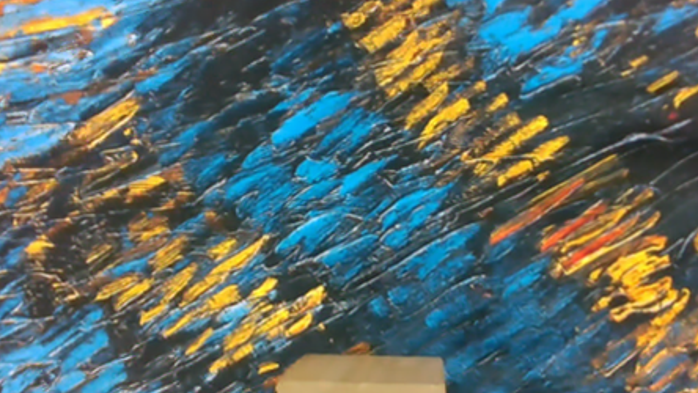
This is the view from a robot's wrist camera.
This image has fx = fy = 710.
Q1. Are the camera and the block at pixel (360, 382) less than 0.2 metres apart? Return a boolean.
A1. False

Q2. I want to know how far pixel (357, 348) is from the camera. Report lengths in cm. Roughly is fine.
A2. 30 centimetres.

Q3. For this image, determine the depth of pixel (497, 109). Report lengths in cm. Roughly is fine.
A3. 29 centimetres.

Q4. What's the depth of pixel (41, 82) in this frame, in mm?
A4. 318 millimetres.

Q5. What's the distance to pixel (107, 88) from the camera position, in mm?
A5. 314 millimetres.

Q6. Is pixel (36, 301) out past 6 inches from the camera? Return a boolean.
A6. True

